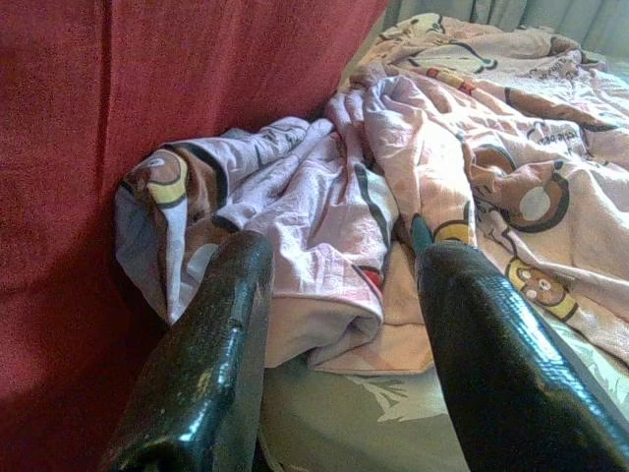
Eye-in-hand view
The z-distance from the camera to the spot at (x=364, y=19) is 599 mm.
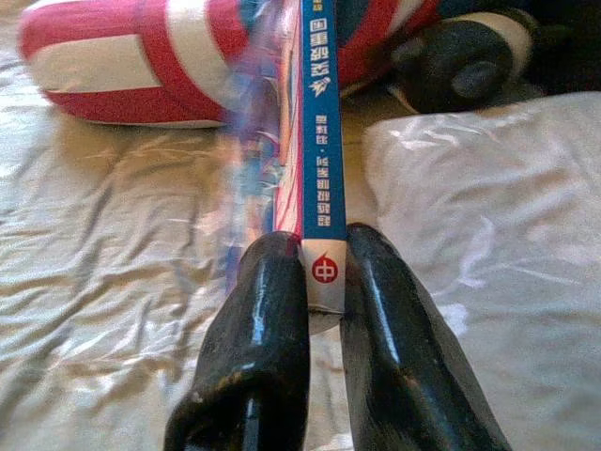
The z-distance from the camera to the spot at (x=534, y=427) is 265 mm.
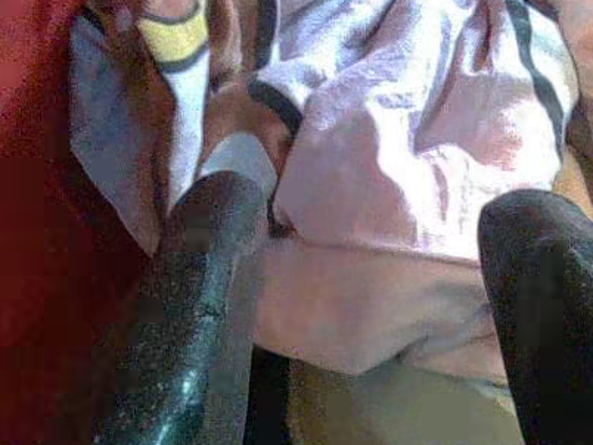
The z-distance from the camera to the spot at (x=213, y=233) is 81 mm.
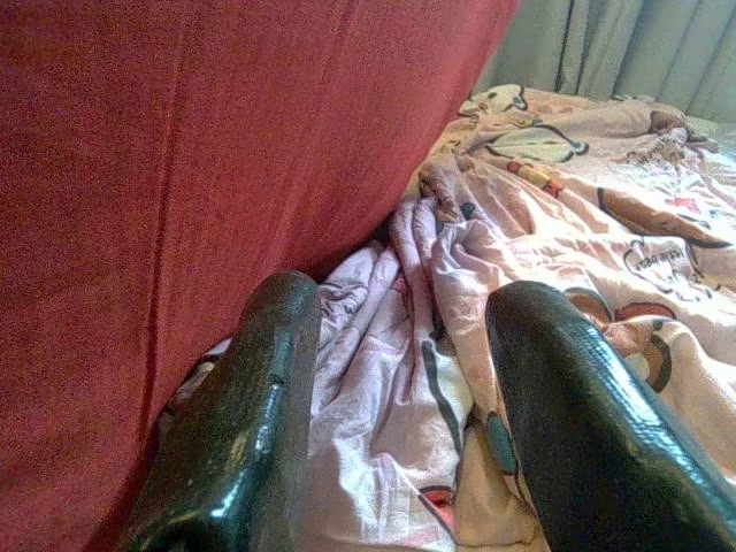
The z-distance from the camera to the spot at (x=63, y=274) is 135 mm.
